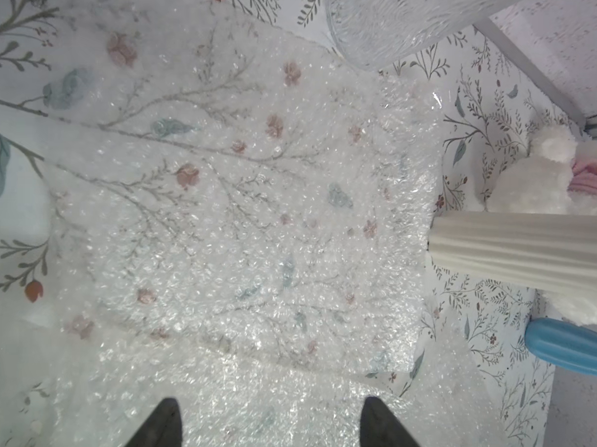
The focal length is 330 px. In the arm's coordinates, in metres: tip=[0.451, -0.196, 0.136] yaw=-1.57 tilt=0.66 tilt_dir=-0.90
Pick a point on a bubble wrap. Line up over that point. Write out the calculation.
Bubble wrap: pixel (241, 176)
Going straight down, the gripper lands at: (170, 301)
Offset right in the image: about 0.048 m
Offset up in the image: about 0.073 m
Image right, in the arm's axes = (cos(yaw), sin(yaw)) = (cos(-1.57), sin(-1.57)) = (0.001, -1.000)
Image up, in the arm's axes = (-sin(yaw), cos(yaw)) = (1.000, 0.001)
Move = offset right * image right + offset up * image up = 0.048 * (0.001, -1.000) + 0.073 * (1.000, 0.001) = (0.073, -0.048) m
New position = tip + move = (0.451, -0.196) + (0.073, -0.048) = (0.524, -0.244) m
Distance to move = sqrt(0.073^2 + (-0.048)^2) = 0.087 m
Lined up to begin with (within 0.02 m)? 0.087 >= 0.02, so no
